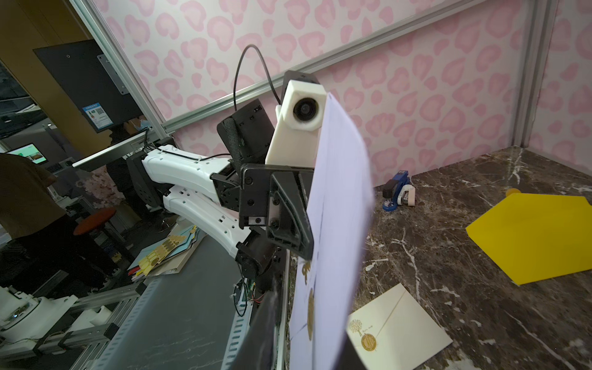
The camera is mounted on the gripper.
If only the left half of the picture were blacked out, would the white envelope at (410, 338) be mostly blacked out too? no
Is the white envelope at (410, 338) neither right of the centre nor in the exact middle of the photo? no
